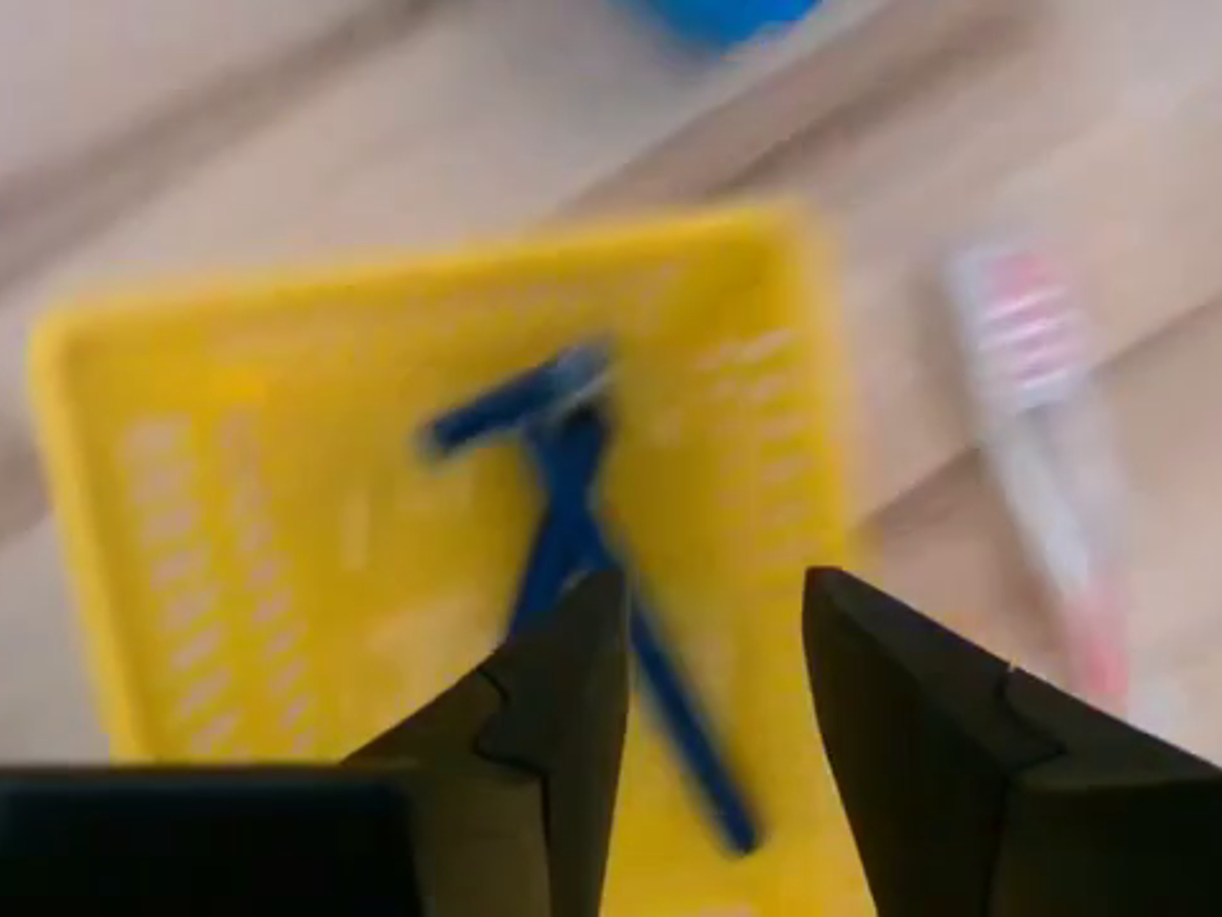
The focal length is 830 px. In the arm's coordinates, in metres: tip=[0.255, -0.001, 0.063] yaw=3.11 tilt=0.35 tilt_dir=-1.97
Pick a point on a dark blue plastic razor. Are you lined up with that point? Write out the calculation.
Dark blue plastic razor: pixel (584, 538)
Where the gripper would land: (652, 548)
Gap right in the image ≈ -0.015 m
Gap up in the image ≈ 0.003 m
Image right, in the arm's axes = (cos(yaw), sin(yaw)) = (cos(3.11), sin(3.11)) = (-1.000, 0.032)
Image up, in the arm's axes = (-sin(yaw), cos(yaw)) = (-0.032, -1.000)
Move = gap right × image right + gap up × image up = -0.015 × (-1.000, 0.032) + 0.003 × (-0.032, -1.000) = (0.015, -0.003) m
Goal = tip + move = (0.255, -0.001) + (0.015, -0.003) = (0.270, -0.004) m
Length of the move = √(0.015² + (-0.003)²) = 0.015 m
Lined up (within 0.02 m)? 0.015 < 0.02, so yes
